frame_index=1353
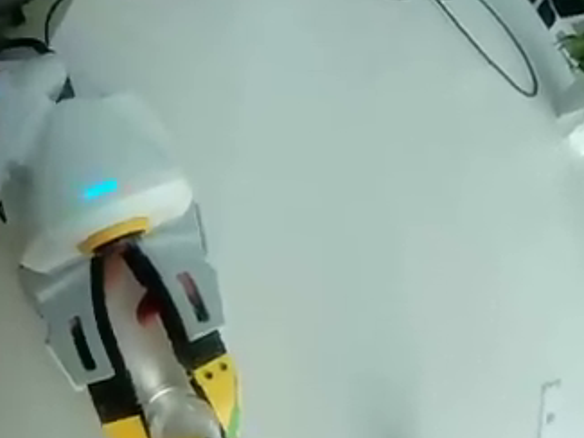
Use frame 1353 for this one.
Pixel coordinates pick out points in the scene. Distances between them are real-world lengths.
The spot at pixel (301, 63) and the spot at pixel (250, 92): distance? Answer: 7.3cm
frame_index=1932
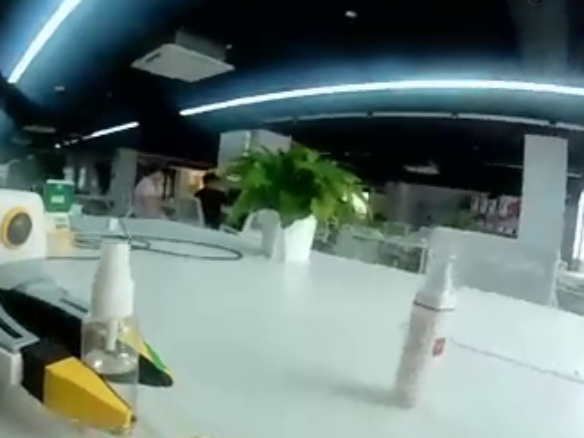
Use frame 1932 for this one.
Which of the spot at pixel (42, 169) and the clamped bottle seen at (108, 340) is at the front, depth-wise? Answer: The clamped bottle seen at (108, 340)
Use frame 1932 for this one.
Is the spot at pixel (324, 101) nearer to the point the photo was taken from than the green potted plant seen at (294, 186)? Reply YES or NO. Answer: NO
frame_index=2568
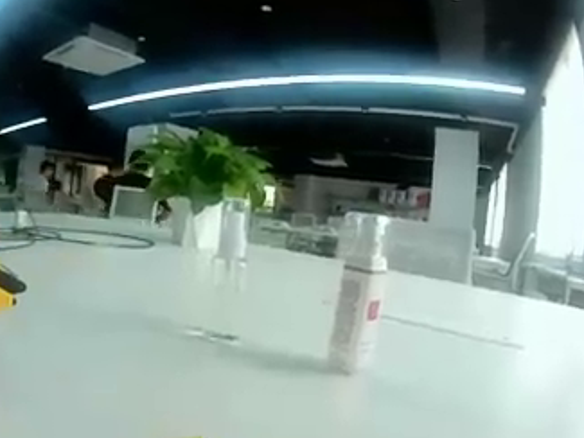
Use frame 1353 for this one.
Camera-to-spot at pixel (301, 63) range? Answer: 34.6cm
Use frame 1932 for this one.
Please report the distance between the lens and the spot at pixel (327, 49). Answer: 354.6cm
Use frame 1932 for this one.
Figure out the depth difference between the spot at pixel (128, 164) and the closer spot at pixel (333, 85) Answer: 79.0cm
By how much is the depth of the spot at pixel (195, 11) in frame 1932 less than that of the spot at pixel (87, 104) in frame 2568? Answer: 156.1cm
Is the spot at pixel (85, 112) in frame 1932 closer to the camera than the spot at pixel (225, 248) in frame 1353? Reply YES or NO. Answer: NO
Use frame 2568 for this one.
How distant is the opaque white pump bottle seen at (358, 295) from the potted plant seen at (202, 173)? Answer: 69.2cm
